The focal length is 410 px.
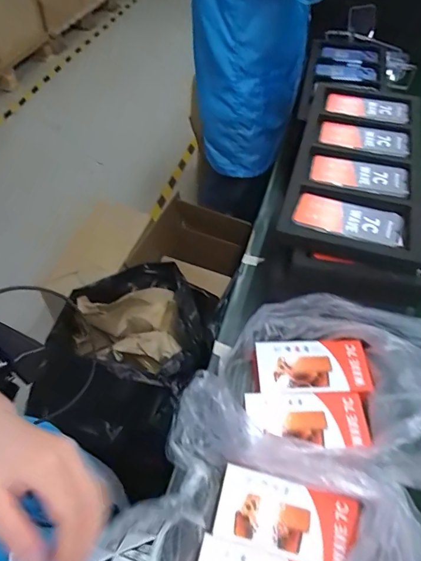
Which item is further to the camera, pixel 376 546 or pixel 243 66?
pixel 243 66

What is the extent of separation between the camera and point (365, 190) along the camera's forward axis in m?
0.707

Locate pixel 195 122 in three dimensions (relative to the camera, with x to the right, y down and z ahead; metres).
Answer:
(-0.059, -0.631, 1.639)

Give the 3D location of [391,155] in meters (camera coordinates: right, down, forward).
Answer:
(0.336, -0.232, 0.765)

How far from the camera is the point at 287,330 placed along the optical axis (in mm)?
702

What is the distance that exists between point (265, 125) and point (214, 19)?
1.030 ft

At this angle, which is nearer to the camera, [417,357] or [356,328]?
[417,357]

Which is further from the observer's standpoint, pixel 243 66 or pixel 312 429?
pixel 243 66

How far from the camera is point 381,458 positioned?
554 mm

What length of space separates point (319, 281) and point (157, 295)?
0.500 m

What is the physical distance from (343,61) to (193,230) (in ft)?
2.328

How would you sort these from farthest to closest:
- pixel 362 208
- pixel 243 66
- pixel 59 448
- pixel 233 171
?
pixel 233 171
pixel 243 66
pixel 362 208
pixel 59 448

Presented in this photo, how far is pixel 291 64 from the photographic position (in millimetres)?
1050

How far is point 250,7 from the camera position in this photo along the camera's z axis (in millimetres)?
941

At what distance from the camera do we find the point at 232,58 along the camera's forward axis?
41.46 inches

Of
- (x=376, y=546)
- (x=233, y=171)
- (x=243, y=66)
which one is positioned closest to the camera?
(x=376, y=546)

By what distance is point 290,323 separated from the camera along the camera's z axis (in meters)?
0.699

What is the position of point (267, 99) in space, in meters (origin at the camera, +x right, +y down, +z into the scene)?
(0.155, -0.493, 1.121)

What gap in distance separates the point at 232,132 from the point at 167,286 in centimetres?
49.2

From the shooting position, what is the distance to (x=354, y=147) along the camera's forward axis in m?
0.783

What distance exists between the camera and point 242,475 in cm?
57.5

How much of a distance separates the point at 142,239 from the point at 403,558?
4.146 feet

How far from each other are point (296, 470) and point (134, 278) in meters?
0.679
